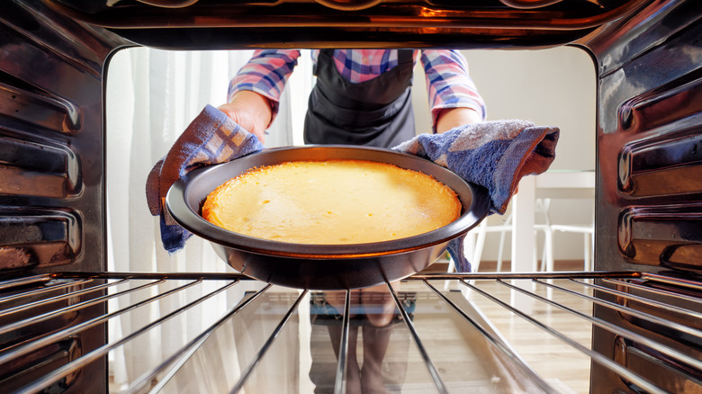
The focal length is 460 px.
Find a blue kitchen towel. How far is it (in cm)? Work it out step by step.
Position in the image: (489, 159)
Edge pixels: (393, 148), (557, 136)
Size in the image = sqrt((557 - 393)**2 + (148 - 136)**2) = 164 px
Physical size ~ 16.3 cm
Depth = focal length * physical size / size in the image = 460 * 16.3 / 164 = 45.7 cm
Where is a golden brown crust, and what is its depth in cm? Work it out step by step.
Position in the image: (332, 203)
Edge pixels: (204, 203), (460, 203)
Size in the image = 460 - 204 = 256 px
Physical size ~ 25.6 cm
Depth = focal length * physical size / size in the image = 460 * 25.6 / 256 = 46.0 cm
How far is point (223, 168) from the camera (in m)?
0.508
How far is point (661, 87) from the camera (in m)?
0.425
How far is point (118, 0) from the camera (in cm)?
35.8
